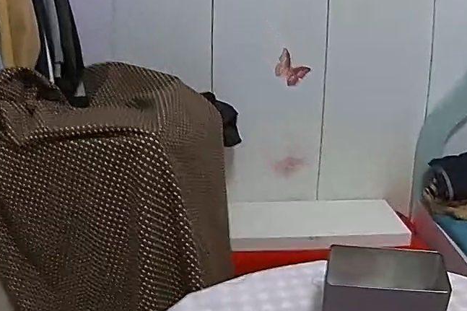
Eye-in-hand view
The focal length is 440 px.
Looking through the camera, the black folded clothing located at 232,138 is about 143.5 cm away.
